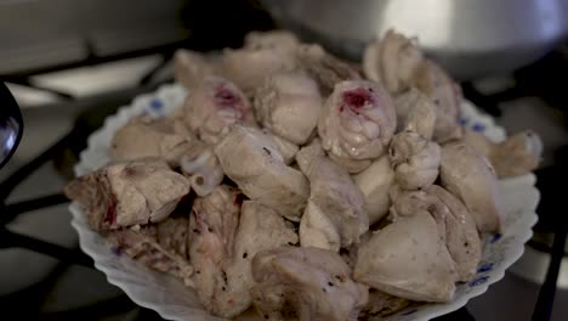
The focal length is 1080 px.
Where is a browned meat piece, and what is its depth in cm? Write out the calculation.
Pixel: (128, 193)
Edges: (67, 196), (188, 185)
Span in pixels = √((188 - 67)² + (196 - 185)²) = 121 px
Real span ≈ 6.6 cm
Depth = focal length × real span / span in pixels = 1080 × 6.6 / 121 = 58.9 cm
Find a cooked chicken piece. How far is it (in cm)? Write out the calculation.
Pixel: (214, 245)
Edges: (209, 310), (217, 186)
Span in pixels = √((217 - 209)² + (310 - 186)²) = 124 px
Real span ≈ 6.7 cm
Depth = focal length × real span / span in pixels = 1080 × 6.7 / 124 = 58.4 cm
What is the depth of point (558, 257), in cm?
61.2
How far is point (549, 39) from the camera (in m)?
0.728
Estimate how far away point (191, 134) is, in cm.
64.6
